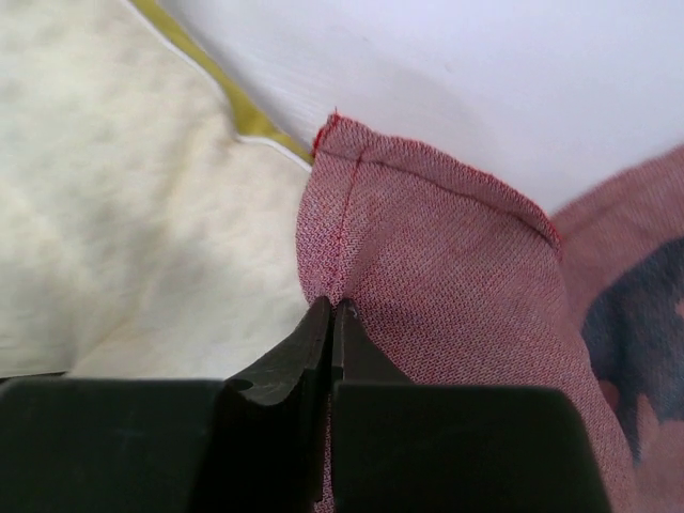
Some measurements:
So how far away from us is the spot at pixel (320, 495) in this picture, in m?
0.078 m.
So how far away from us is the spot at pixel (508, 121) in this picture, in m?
0.247 m.
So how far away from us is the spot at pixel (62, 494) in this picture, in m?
0.029 m.
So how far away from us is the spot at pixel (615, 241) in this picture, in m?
0.239 m.
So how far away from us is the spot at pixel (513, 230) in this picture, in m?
0.183 m.
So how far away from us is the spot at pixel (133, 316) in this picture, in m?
0.213 m.
